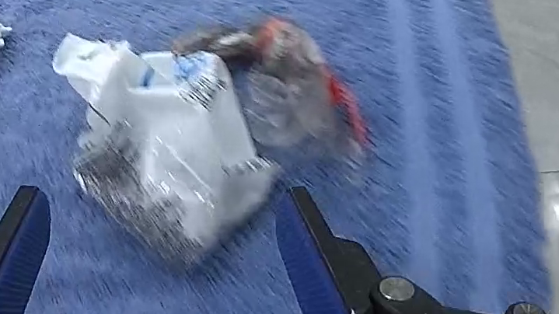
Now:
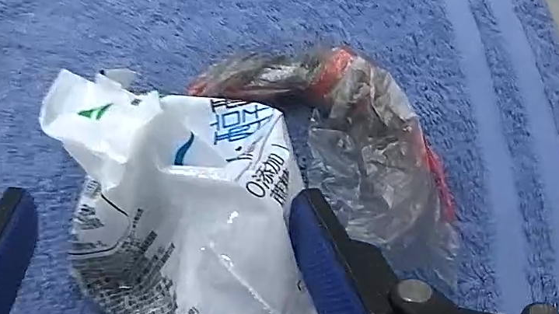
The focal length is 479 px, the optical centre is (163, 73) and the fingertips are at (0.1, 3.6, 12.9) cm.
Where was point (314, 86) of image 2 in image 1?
[255, 46]
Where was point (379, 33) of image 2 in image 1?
[320, 10]
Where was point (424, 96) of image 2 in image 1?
[352, 56]
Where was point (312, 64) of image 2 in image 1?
[254, 30]
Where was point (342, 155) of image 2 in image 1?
[273, 93]
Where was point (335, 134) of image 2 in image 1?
[268, 78]
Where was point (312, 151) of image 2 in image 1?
[251, 90]
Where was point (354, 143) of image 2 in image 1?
[281, 84]
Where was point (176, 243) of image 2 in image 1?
[142, 143]
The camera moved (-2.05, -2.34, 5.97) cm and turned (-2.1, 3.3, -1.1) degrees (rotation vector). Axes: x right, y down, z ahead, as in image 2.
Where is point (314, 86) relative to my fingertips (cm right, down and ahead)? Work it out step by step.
In image 1: (255, 46)
Lens distortion: small
Corrected for the turn = (255, 46) rotated by (2.1, -3.3, 1.1) degrees = (228, 30)
Disparity in x = 228 - 314 = -86 px
Pixels from centre = 228 - 163 = 65 px
Depth = (focal length × move right - pixels from centre × move ahead) / disparity = (479 × (-2.05) - 65 × 5.97) / (-86) = (-981.95 - 388.05) / (-86) = -1370 / (-86) = 15.9 cm
Right of the camera ≈ 5.2 cm
Down from the camera ≈ 0.4 cm
Offset = (right, down, depth) - fingertips = (5.2, 0.4, 15.9) - (0.1, 3.6, 12.9) = (5.1, -3.2, 3.0) cm
If I closed now, would that point be between the fingertips? no
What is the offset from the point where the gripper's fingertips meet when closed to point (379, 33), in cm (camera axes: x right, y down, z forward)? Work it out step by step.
In image 1: (320, 10)
Lens distortion: too large to triangulate
Estimated depth ≈ 18.5 cm
Right of the camera ≈ 9.0 cm
Down from the camera ≈ -1.7 cm
Offset = (right, down, depth) - fingertips = (9.0, -1.7, 18.5) - (0.1, 3.6, 12.9) = (8.9, -5.3, 5.6) cm
If I closed now, would that point be between the fingertips? no
